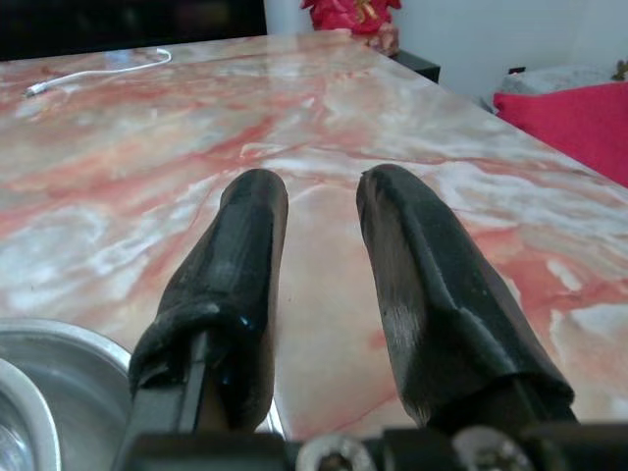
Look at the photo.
> Estimate how far from the lens the spot at pixel (466, 246) is. Report lengths in centimeters. Reply in plain English.
Looks like 6.9 centimetres.
> I'd like the distance from the camera to the spot at pixel (598, 224). Report lengths in centimeters. Reply in plain English.
26.5 centimetres, roughly.
> Quick one: the spot at pixel (51, 245) nearer the lens than the spot at pixel (383, 77)?
Yes.
> Range to the spot at pixel (321, 242)? Report lengths in centimeters. Reply in plain English.
Roughly 25.6 centimetres.
> Tell me the distance between the camera and the spot at pixel (511, 216). Report lengths in centimeters. Reply in plain English.
Close to 27.5 centimetres.
> Along the viewing direction, how far away is the spot at pixel (359, 348)? Report lengths in centimeters. Reply in plain English.
The camera is 19.2 centimetres from the spot at pixel (359, 348).
